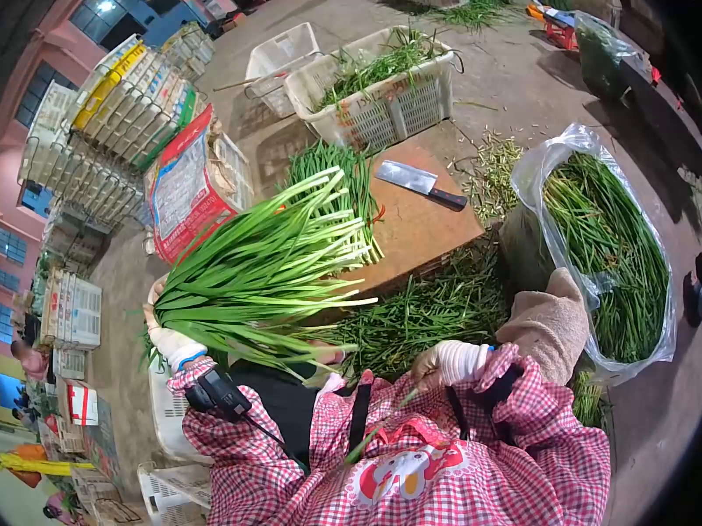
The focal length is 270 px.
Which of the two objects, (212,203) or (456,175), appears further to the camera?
(456,175)

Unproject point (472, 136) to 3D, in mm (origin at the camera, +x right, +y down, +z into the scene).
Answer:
(555, -551, 1019)

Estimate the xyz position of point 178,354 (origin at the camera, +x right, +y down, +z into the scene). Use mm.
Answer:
(-218, 121, 281)

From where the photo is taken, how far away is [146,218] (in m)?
1.004

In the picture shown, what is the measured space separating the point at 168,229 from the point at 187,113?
2.931ft

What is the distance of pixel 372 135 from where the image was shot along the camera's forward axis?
103.1 cm

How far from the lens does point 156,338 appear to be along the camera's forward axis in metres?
0.299

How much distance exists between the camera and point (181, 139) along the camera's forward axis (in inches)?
46.05

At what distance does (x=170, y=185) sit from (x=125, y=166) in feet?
2.440

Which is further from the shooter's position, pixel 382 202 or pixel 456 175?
pixel 456 175

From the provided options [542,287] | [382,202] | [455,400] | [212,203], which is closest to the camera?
[455,400]

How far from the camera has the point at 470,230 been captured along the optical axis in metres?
0.602

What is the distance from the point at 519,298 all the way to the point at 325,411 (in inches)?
20.46

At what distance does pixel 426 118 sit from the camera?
1047 millimetres

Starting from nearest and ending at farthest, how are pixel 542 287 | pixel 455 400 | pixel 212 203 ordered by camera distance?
pixel 455 400, pixel 542 287, pixel 212 203

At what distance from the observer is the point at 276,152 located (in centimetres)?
143.7

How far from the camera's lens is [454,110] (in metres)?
1.072

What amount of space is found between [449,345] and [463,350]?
2.6cm

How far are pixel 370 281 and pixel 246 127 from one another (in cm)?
155.0

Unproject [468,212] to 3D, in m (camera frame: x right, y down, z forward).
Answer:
(0.293, -0.121, 0.615)

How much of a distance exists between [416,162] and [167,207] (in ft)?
3.218

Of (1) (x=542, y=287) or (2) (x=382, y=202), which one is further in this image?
(2) (x=382, y=202)

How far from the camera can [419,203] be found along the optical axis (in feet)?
2.215
